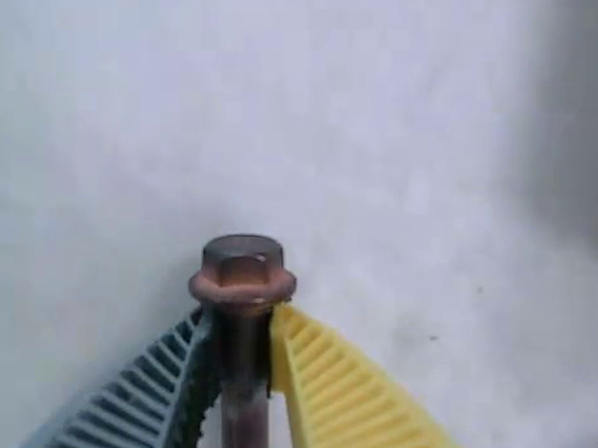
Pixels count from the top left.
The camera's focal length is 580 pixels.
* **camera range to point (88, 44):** 13.9 centimetres
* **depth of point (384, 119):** 13.6 centimetres
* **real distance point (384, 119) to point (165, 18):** 5.8 centimetres
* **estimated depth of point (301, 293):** 13.8 centimetres
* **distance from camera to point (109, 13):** 13.9 centimetres
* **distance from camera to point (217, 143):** 13.8 centimetres
